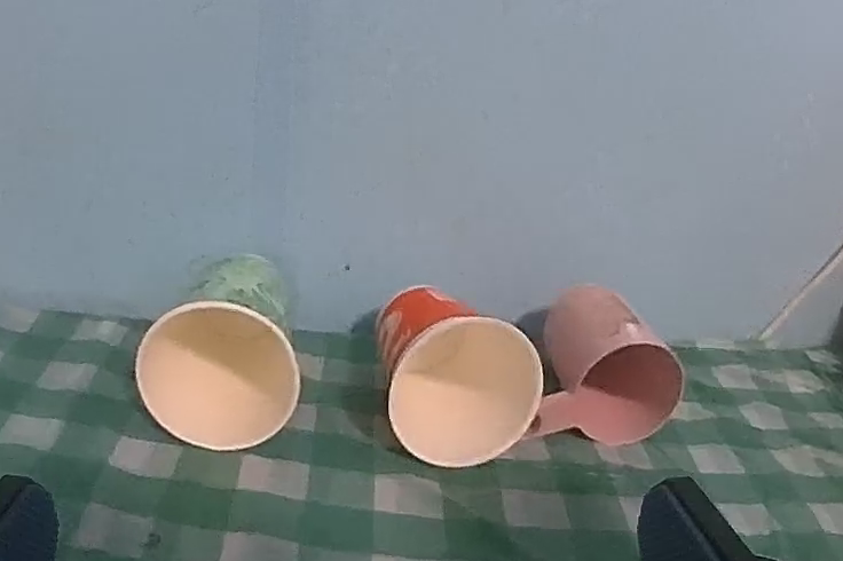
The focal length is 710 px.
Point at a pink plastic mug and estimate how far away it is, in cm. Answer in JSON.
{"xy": [617, 381], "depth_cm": 44.1}
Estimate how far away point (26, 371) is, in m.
0.416
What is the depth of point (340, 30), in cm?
43.5
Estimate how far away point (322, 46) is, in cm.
43.8
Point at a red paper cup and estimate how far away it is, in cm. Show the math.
Location: (456, 390)
Edges: (386, 385), (540, 362)
Span in pixels = √((540 − 386)² + (385 − 362)²) = 156 px
Actual span ≈ 8.6 cm
Distance from the camera = focal length × actual span / span in pixels = 710 × 8.6 / 156 = 39.1 cm
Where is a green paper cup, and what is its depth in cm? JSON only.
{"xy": [221, 354], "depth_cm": 39.0}
